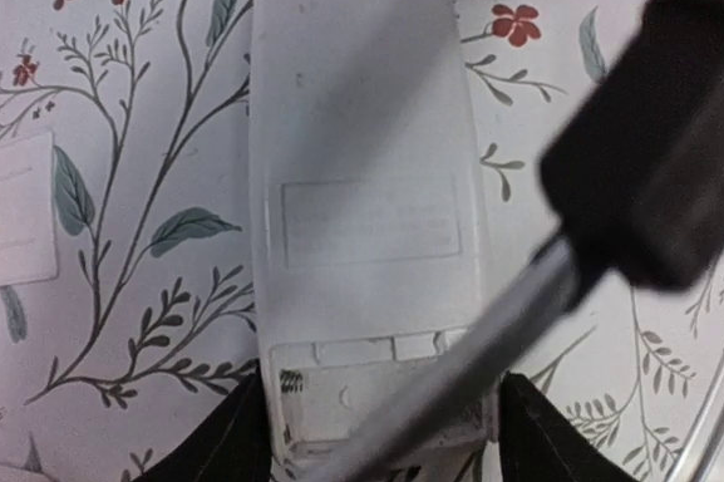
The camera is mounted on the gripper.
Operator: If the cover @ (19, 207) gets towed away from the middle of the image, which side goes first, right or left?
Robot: left
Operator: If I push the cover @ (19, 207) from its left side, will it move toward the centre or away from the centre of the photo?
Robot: toward the centre
